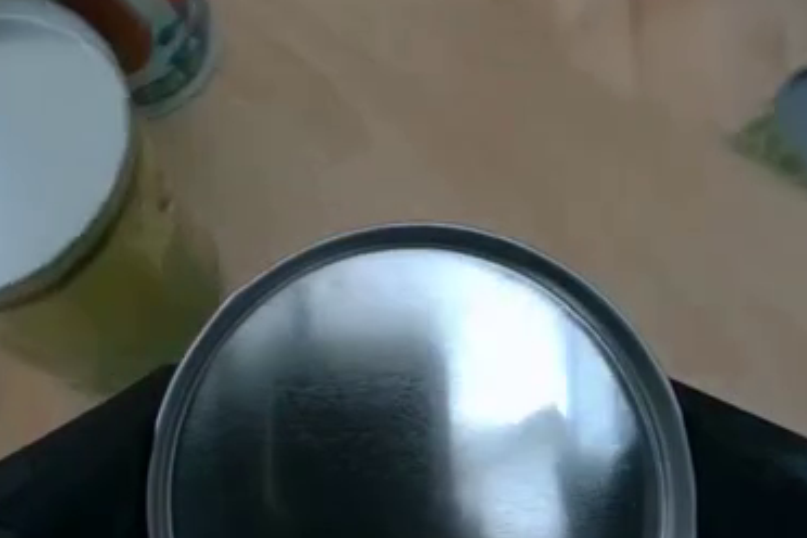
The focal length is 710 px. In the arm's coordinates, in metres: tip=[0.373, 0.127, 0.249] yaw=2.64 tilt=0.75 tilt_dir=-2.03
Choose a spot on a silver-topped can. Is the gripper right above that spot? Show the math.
Silver-topped can: at (419, 458)
Where the gripper would land: (427, 409)
Offset right in the picture ≈ -0.003 m
Offset up in the picture ≈ -0.012 m
Picture right, in the arm's axes = (cos(yaw), sin(yaw)) = (cos(2.64), sin(2.64)) = (-0.877, 0.481)
Picture up, in the arm's axes = (-sin(yaw), cos(yaw)) = (-0.481, -0.877)
Move = offset right · picture right + offset up · picture up = -0.003 · (-0.877, 0.481) + (-0.012) · (-0.481, -0.877) = (0.008, 0.009) m
Goal = tip + move = (0.373, 0.127) + (0.008, 0.009) = (0.381, 0.136) m
Length of the move = √(0.008² + 0.009²) = 0.012 m
Lined up (within 0.02 m)? 0.012 < 0.02, so yes
